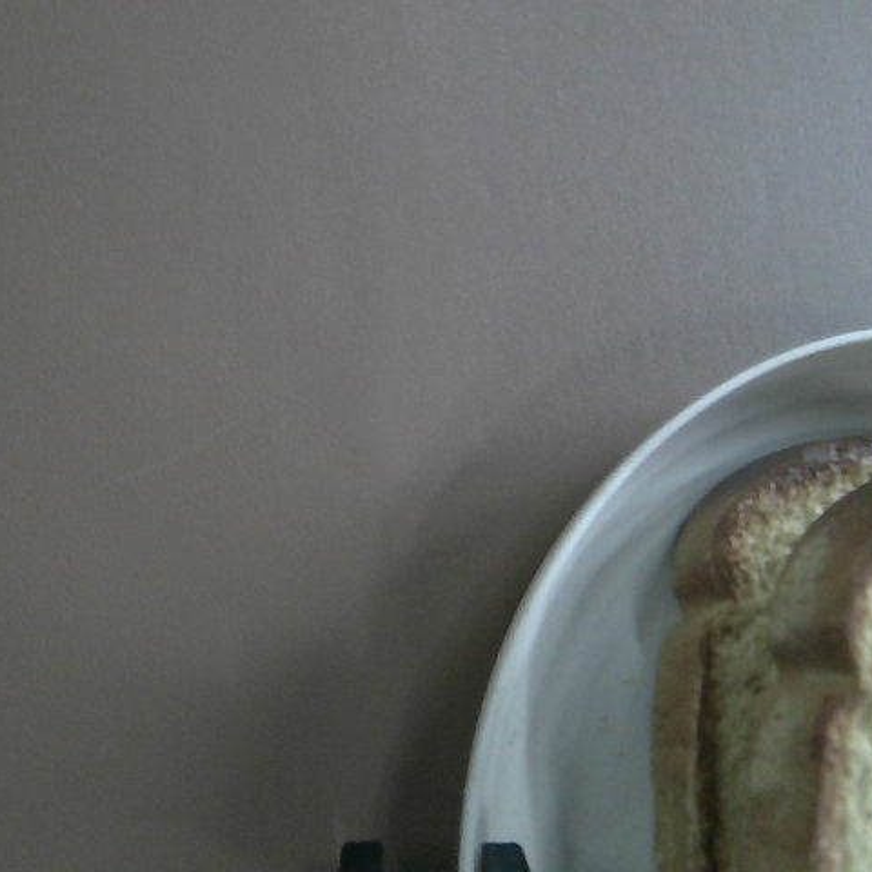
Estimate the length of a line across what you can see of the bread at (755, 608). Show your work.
Actual size: about 8.2 cm
Edges: (656, 804), (841, 440)
Apparent size = sqrt((841 - 656)^2 + (804 - 440)^2) = 408 px
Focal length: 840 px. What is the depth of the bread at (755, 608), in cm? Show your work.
Distance = focal length * actual size / apparent size = 840 * 8.2 / 408 = 16.9 cm
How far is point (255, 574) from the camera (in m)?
0.164
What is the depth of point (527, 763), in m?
0.164
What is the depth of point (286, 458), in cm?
16.7
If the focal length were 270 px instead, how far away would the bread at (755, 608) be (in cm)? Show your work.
Distance = focal length * actual size / apparent size = 270 * 8.2 / 408 = 5.4 cm
